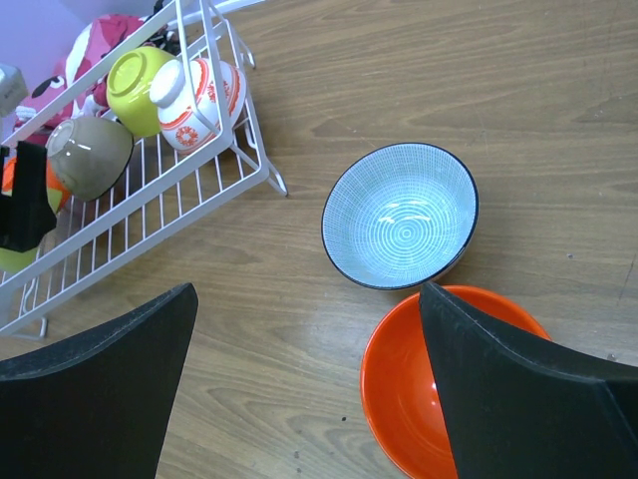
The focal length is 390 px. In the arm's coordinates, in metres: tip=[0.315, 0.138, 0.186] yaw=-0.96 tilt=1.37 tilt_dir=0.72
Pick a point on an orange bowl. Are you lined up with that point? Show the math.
Orange bowl: at (400, 398)
Where the gripper would land if it went straight down: (407, 355)
Gap right in the image ≈ -0.008 m
Gap up in the image ≈ -0.026 m
Image right, in the arm's axes = (cos(yaw), sin(yaw)) = (cos(-0.96), sin(-0.96)) = (0.574, -0.819)
Image up, in the arm's axes = (-sin(yaw), cos(yaw)) = (0.819, 0.574)
Move = gap right * image right + gap up * image up = -0.008 * (0.574, -0.819) + (-0.026) * (0.819, 0.574) = (-0.026, -0.008) m
Target = tip + move = (0.315, 0.138) + (-0.026, -0.008) = (0.289, 0.130) m
Length of the move = sqrt((-0.026)^2 + (-0.008)^2) = 0.027 m
Lined up (within 0.02 m)? 0.027 >= 0.02, so no
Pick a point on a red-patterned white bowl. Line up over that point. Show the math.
Red-patterned white bowl: at (184, 132)
Where the gripper would land if it went straight down: (407, 355)
Gap right in the image ≈ -0.187 m
Gap up in the image ≈ 0.228 m
Image right, in the arm's axes = (cos(yaw), sin(yaw)) = (cos(-0.96), sin(-0.96)) = (0.574, -0.819)
Image up, in the arm's axes = (-sin(yaw), cos(yaw)) = (0.819, 0.574)
Move = gap right * image right + gap up * image up = -0.187 * (0.574, -0.819) + 0.228 * (0.819, 0.574) = (0.079, 0.284) m
Target = tip + move = (0.315, 0.138) + (0.079, 0.284) = (0.394, 0.422) m
Length of the move = sqrt(0.079^2 + 0.284^2) = 0.295 m
Lined up before the move (within 0.02 m)? 0.295 >= 0.02, so no
